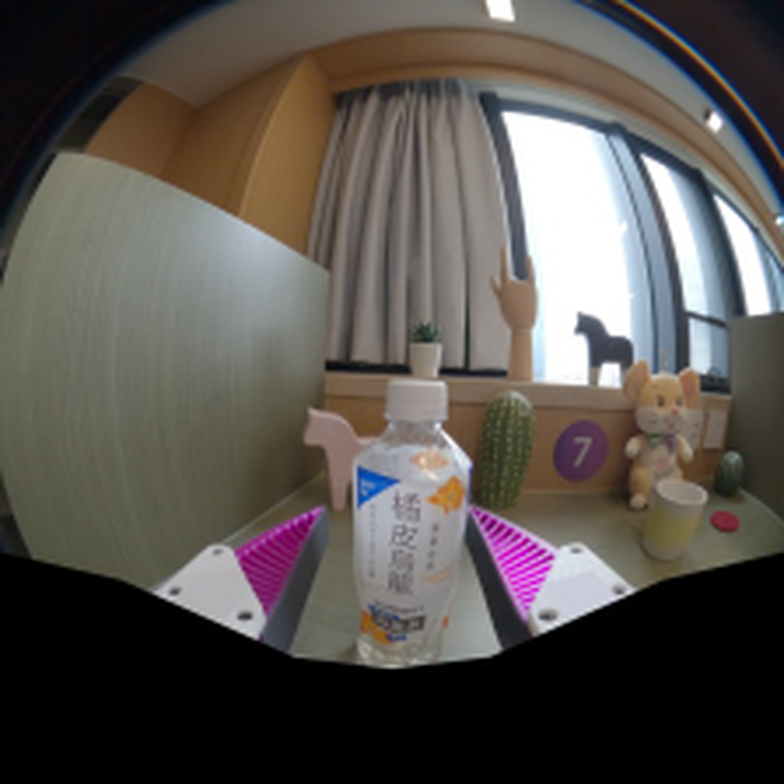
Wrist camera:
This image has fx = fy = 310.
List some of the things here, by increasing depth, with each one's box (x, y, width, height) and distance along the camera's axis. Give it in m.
- clear plastic bottle: [354, 378, 118, 290]; 0.134 m
- pink horse figurine: [304, 406, 70, 105]; 0.432 m
- green cactus: [476, 392, 60, 116]; 0.432 m
- purple round sign: [553, 420, 56, 63]; 0.481 m
- black horse figurine: [574, 312, 60, 73]; 0.517 m
- small potted plant: [410, 322, 31, 56]; 0.552 m
- green cactus: [410, 322, 31, 21]; 0.555 m
- wooden hand model: [490, 248, 49, 134]; 0.574 m
- gray curtain: [308, 80, 200, 291]; 0.803 m

